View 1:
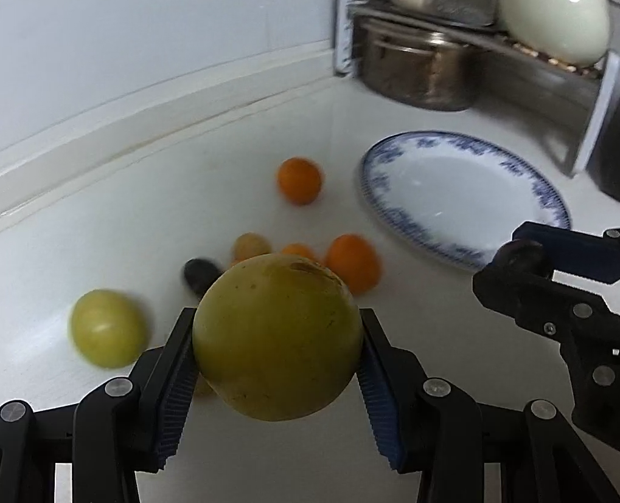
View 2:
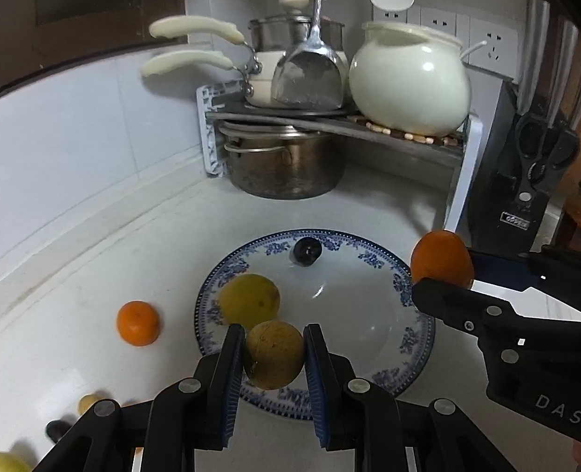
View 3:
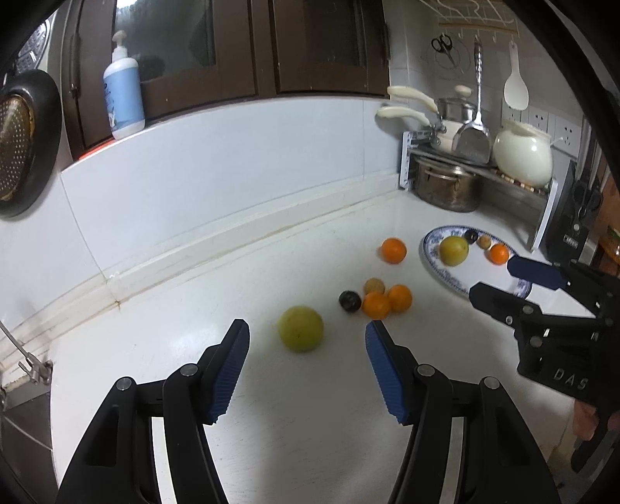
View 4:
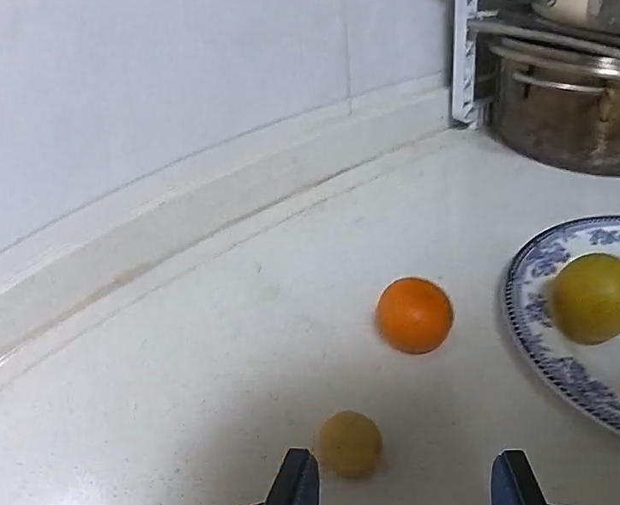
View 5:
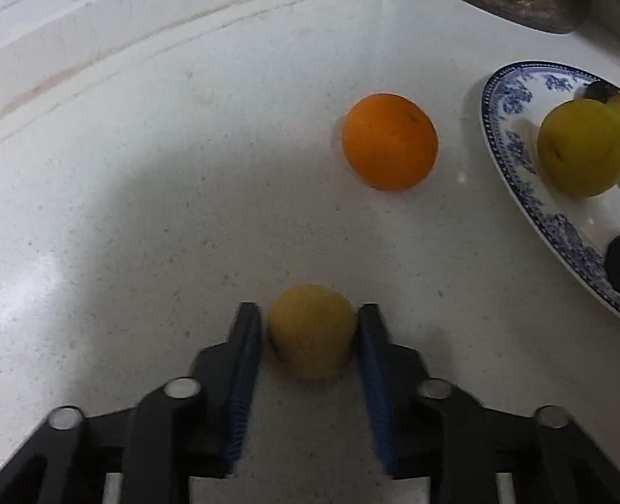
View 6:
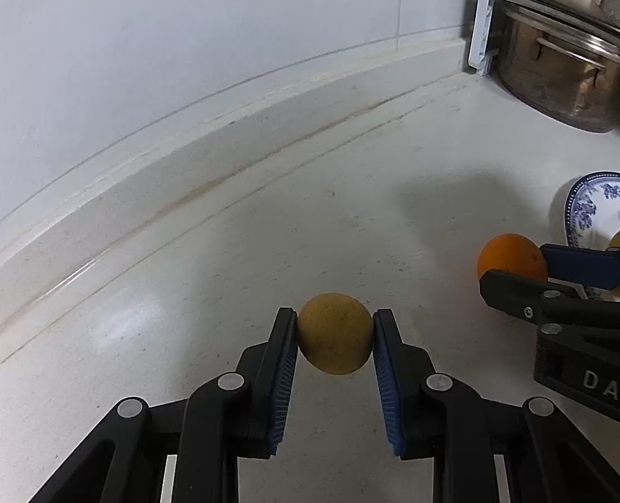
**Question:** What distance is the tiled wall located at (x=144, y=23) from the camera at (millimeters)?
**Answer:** 150 mm

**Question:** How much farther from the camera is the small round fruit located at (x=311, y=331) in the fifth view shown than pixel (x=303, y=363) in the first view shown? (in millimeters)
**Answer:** 20 mm

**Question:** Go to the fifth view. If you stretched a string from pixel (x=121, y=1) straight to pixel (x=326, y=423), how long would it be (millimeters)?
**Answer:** 256 mm

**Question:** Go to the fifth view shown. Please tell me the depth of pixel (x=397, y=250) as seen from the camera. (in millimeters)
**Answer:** 147 mm

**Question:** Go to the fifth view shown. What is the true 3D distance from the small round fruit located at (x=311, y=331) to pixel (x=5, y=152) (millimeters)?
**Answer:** 191 mm

